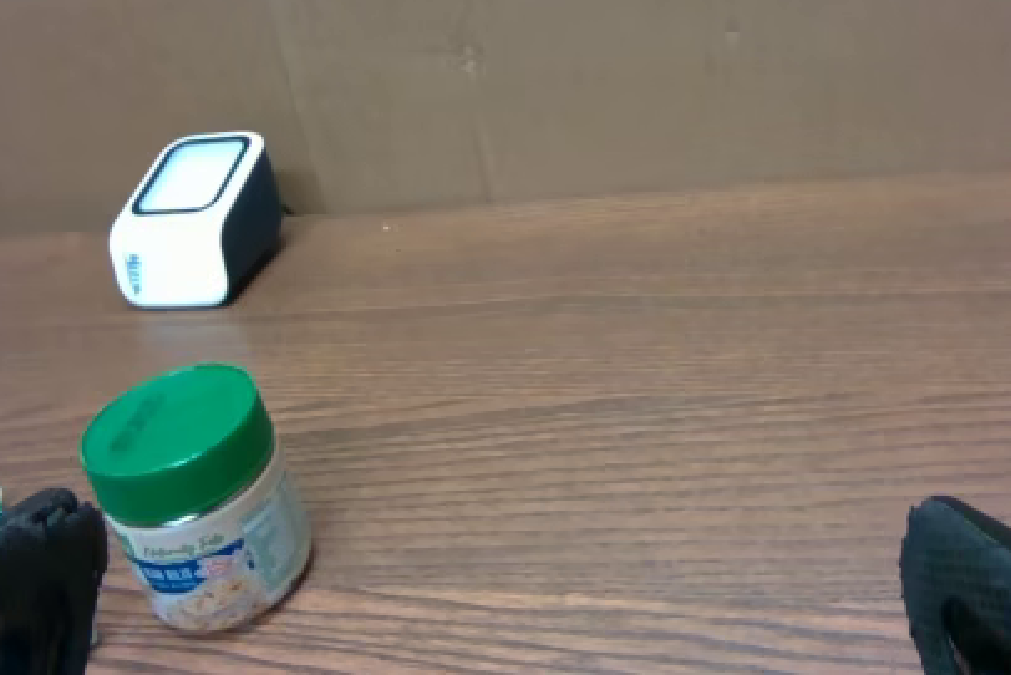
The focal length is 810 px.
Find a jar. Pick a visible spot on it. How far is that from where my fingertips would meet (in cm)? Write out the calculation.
Where the fingertips would meet: pixel (516, 535), depth ≈ 9.5 cm
Jar: pixel (185, 467), depth ≈ 27.9 cm
Ahead = object depth - fingertip depth = 27.9 - 9.5 = 18.4 cm
Right of the fingertips ≈ -11.5 cm
Down from the fingertips ≈ 4.4 cm
Straight-line distance = √(ahead² + right² + down²) = √(18.4² + (-11.5)² + 4.4²) = 22.1 cm
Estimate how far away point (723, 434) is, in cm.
37.0
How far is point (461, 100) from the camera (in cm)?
62.8
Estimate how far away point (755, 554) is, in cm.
30.9
